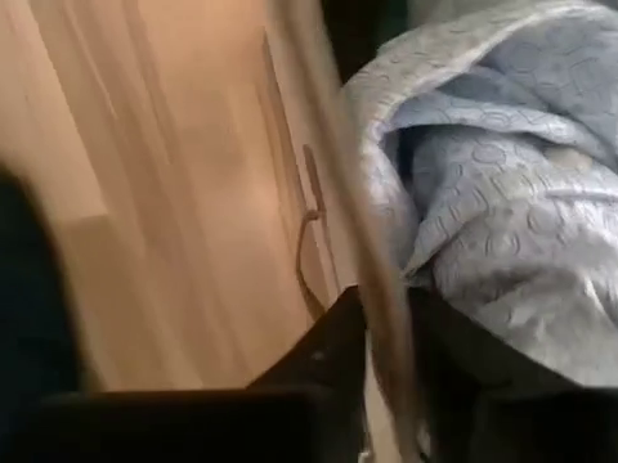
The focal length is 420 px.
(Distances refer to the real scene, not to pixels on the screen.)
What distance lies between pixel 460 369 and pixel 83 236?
26.6cm

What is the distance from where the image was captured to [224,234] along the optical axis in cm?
27.9

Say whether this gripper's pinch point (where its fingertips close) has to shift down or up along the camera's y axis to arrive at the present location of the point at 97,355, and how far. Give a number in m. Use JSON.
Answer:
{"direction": "down", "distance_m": 0.064}

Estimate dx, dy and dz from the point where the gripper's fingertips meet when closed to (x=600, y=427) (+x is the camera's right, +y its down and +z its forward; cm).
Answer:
(0.3, -0.1, -7.3)

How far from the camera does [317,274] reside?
289 mm

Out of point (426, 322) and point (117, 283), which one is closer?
point (426, 322)

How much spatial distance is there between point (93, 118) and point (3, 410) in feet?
0.574

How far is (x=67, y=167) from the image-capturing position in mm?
265

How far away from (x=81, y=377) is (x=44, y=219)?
106mm

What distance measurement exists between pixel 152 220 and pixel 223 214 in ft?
0.143

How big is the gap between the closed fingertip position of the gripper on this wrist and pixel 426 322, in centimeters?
2.4

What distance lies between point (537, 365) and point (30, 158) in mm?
289

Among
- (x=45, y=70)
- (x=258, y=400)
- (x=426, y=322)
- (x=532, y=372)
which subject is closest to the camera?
(x=258, y=400)

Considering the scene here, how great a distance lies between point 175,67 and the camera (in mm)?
253

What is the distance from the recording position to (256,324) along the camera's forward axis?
0.296 metres

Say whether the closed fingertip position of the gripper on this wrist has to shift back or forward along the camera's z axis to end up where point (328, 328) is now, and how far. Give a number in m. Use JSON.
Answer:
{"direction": "back", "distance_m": 0.028}

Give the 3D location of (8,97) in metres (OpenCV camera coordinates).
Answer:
(-0.168, -0.076, 0.254)

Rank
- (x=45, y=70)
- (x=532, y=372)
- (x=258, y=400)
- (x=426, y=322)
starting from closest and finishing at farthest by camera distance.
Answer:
(x=258, y=400) → (x=532, y=372) → (x=426, y=322) → (x=45, y=70)

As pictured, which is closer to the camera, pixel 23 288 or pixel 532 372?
pixel 532 372

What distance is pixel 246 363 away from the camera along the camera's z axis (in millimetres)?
303

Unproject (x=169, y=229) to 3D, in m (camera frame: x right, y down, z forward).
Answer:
(-0.087, -0.001, 0.277)

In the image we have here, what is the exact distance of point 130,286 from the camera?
285 millimetres

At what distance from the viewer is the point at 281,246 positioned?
0.928 ft

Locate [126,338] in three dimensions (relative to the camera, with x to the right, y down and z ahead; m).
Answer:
(-0.121, 0.072, 0.294)

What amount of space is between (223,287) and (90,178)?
0.341 feet

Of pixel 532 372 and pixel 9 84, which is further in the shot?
pixel 9 84

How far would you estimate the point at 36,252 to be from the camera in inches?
10.27
